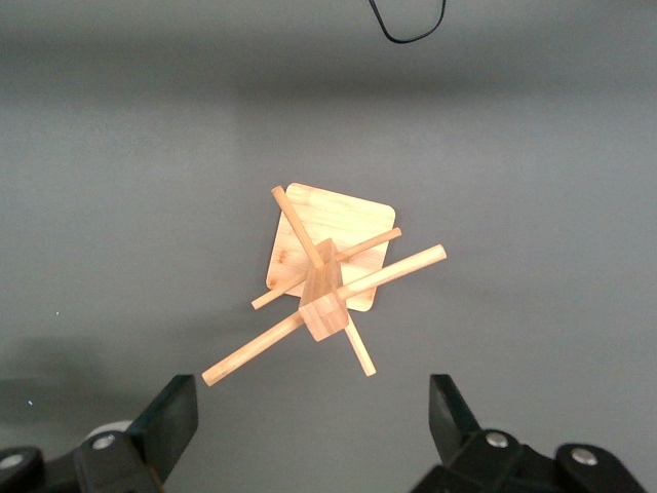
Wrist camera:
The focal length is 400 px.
[request] How distant is the spot at x=256, y=283 from the spot at x=424, y=93 (m)? Reply in plain English.
[reply] About 0.368m apart.
[request] For this image, determine the depth of the spot at x=169, y=358. I need it in m. Reply in plain English.
[reply] 0.608m or so.
[request] So how far away from us is the spot at x=424, y=93 in this picture (m)? Reply in plain English.
[reply] Approximately 0.563m.
